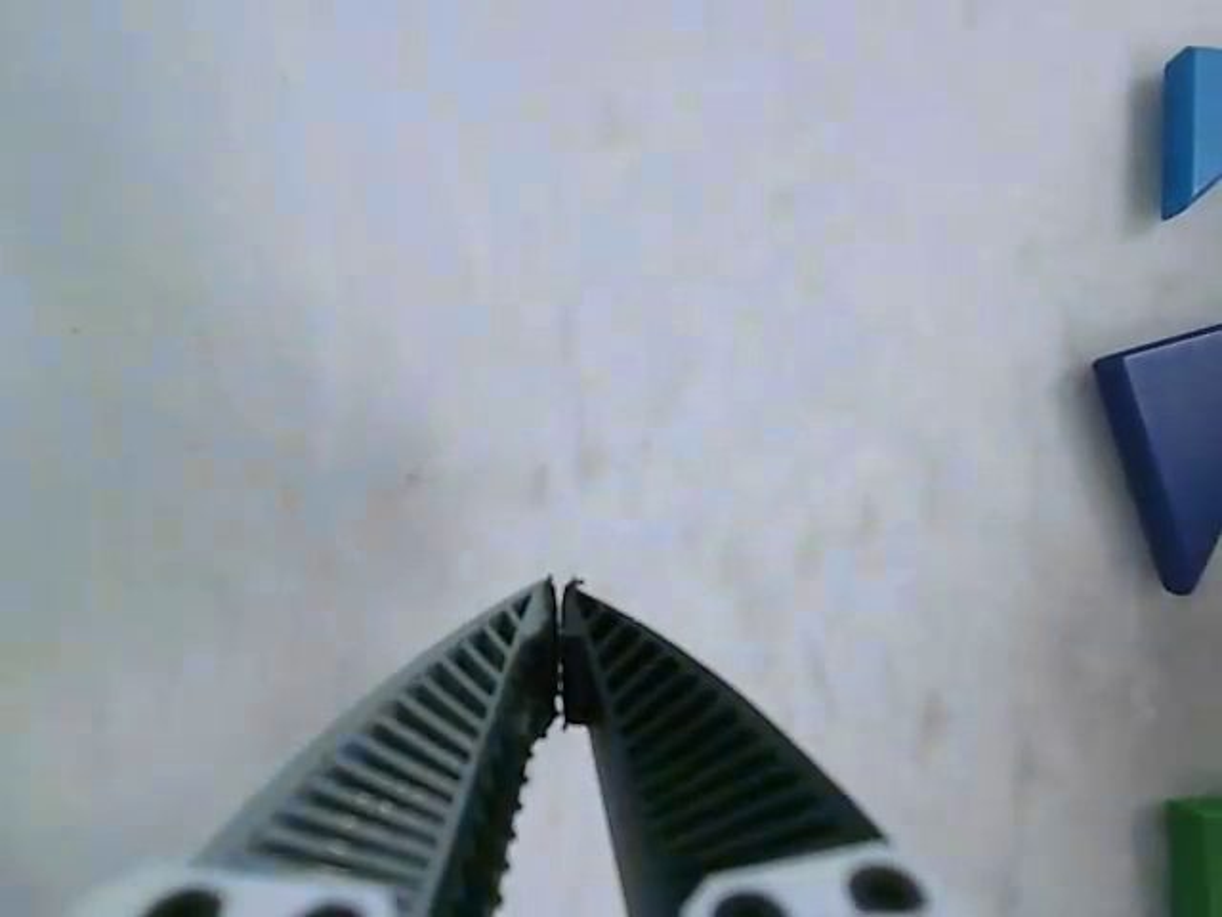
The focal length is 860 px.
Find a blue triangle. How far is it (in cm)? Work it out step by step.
Pixel: (1159, 386)
Endpoints: (1156, 344), (1214, 549)
Span in pixels = sqrt((1214 - 1156)^2 + (549 - 344)^2) = 213 px
Physical span ≈ 4.0 cm
Depth = focal length * physical span / span in pixels = 860 * 4.0 / 213 = 16.2 cm
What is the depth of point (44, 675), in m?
0.162
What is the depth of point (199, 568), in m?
0.164
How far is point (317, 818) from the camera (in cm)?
8.3
